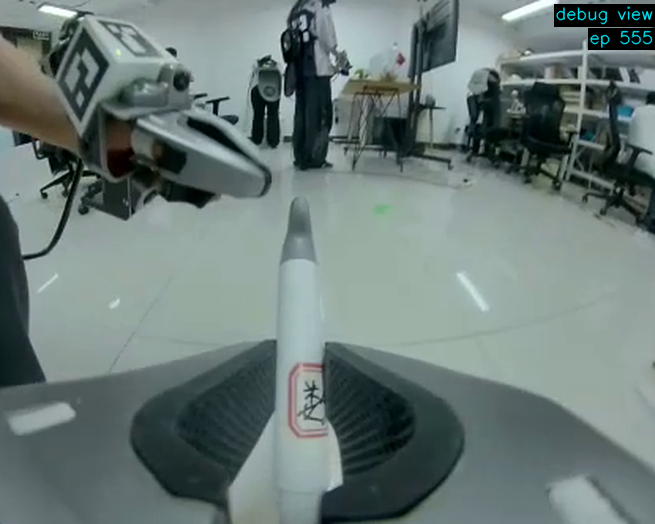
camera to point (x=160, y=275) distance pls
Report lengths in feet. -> 2.1
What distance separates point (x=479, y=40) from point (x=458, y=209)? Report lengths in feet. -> 14.0
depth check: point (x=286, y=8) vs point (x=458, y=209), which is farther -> point (x=286, y=8)
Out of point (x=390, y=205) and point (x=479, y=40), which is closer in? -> point (x=390, y=205)
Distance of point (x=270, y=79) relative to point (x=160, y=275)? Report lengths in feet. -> 8.7
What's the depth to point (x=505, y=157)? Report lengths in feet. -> 8.7
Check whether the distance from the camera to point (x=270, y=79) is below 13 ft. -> Yep.
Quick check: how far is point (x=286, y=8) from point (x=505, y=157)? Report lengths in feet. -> 13.1
